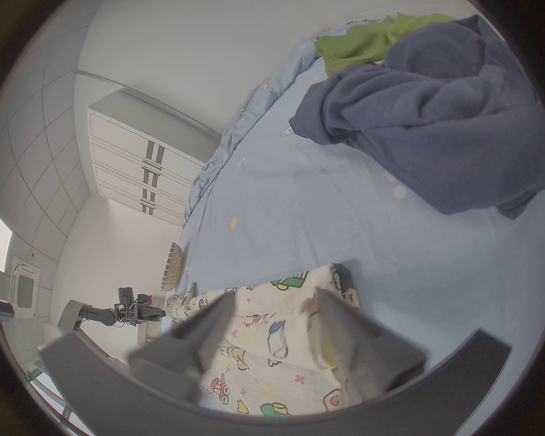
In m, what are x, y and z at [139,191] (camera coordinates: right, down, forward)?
(-1.786, -0.371, 1.555)

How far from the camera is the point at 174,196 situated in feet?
5.57

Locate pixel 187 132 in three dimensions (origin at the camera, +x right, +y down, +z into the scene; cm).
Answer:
(-92.1, -93.4, 133.4)

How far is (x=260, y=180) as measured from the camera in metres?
0.29

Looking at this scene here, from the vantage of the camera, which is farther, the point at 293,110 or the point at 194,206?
the point at 194,206

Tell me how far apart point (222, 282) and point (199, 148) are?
156.7 centimetres

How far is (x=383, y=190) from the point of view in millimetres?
100

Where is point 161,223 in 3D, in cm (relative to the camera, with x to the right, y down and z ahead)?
(-187.6, 8.6, 214.3)

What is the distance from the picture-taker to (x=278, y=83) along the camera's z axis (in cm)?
44.0

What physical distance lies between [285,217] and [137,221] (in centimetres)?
285.9

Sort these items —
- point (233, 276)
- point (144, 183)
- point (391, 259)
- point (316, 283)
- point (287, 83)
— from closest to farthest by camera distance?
point (391, 259) < point (316, 283) < point (233, 276) < point (287, 83) < point (144, 183)

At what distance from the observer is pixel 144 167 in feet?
4.19

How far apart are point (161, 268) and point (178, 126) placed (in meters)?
2.35

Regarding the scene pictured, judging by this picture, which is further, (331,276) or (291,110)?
(291,110)

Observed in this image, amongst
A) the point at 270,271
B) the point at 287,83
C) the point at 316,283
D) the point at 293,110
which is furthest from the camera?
the point at 287,83

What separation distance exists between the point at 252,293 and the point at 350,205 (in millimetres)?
144

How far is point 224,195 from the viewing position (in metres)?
0.45

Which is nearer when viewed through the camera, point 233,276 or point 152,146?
point 233,276

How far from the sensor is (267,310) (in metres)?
0.14

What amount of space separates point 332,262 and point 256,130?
0.53 metres

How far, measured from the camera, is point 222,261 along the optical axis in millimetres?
289

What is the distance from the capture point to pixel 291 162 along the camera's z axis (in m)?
0.23

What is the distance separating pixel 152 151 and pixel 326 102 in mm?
1723
